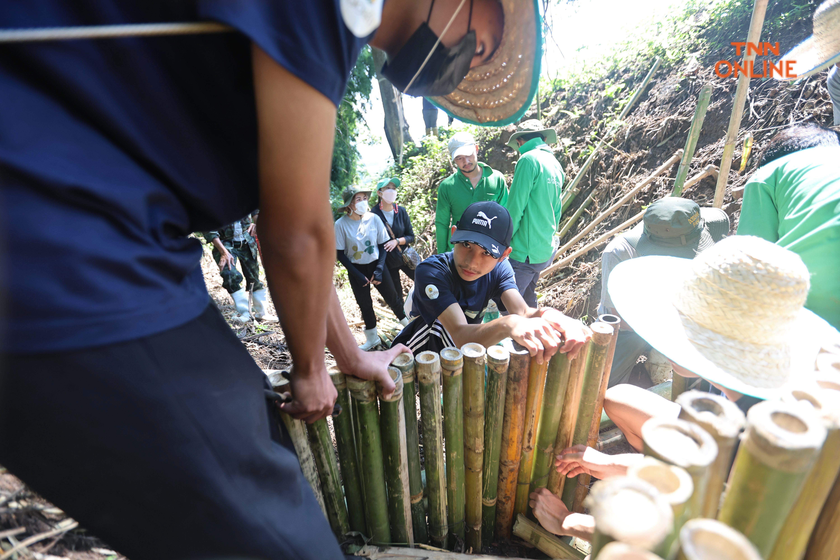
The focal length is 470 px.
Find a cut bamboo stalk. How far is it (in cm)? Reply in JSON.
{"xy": [473, 442], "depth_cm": 168.5}
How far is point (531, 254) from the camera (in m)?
3.300
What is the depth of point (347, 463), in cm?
160.8
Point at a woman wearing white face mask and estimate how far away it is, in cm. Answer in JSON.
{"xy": [365, 259], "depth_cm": 390.5}
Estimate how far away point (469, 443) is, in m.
1.698
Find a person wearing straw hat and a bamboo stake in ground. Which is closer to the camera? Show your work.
Person wearing straw hat: at (533, 204), depth ~ 320.8 cm
Bamboo stake in ground: at (453, 439), depth ~ 164.9 cm
Depths: 164.9 < 320.8
Closer to the camera: bamboo stake in ground
